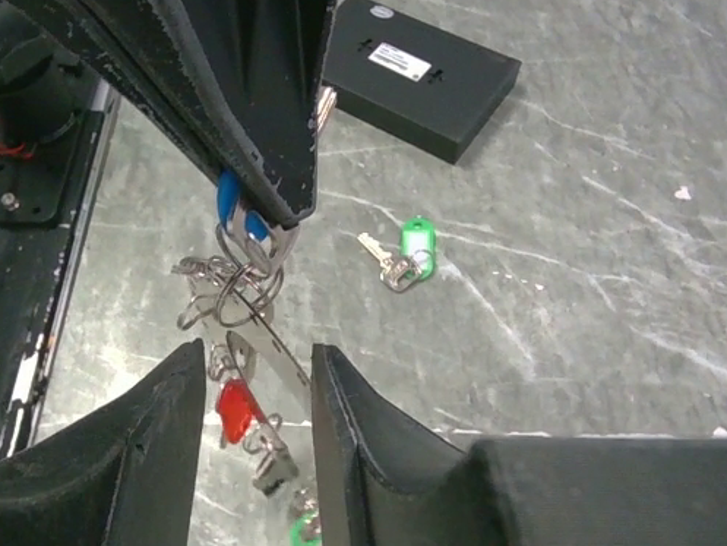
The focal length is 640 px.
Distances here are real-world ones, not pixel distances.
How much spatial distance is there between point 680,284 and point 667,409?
0.090m

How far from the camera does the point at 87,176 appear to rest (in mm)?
475

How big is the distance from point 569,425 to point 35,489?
0.377 meters

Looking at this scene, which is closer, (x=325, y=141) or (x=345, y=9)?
(x=325, y=141)

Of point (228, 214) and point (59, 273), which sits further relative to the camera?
point (59, 273)

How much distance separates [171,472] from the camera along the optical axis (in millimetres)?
99

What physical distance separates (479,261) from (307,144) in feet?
1.052

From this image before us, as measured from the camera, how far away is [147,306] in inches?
16.68

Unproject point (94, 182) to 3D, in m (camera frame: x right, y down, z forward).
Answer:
(-0.210, -0.071, 0.473)

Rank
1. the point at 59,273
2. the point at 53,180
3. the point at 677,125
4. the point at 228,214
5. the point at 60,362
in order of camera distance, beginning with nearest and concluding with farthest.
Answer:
the point at 228,214, the point at 60,362, the point at 59,273, the point at 53,180, the point at 677,125

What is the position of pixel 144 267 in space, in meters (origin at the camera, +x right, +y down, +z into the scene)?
(-0.157, -0.004, 0.439)

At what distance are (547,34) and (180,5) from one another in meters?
0.529

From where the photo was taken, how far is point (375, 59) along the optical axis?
51.1cm

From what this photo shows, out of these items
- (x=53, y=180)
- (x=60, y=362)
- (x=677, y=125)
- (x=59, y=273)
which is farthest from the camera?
(x=677, y=125)

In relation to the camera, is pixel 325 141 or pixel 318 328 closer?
pixel 318 328

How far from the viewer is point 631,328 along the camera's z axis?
43.2 centimetres

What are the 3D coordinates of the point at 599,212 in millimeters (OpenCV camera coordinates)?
(165, -43, 476)

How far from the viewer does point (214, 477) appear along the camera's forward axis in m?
0.370

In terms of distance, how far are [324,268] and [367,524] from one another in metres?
0.395

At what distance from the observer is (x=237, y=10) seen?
0.118 m

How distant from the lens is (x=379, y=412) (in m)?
0.099

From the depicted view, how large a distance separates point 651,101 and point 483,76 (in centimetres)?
13.7

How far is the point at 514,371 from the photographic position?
0.413m
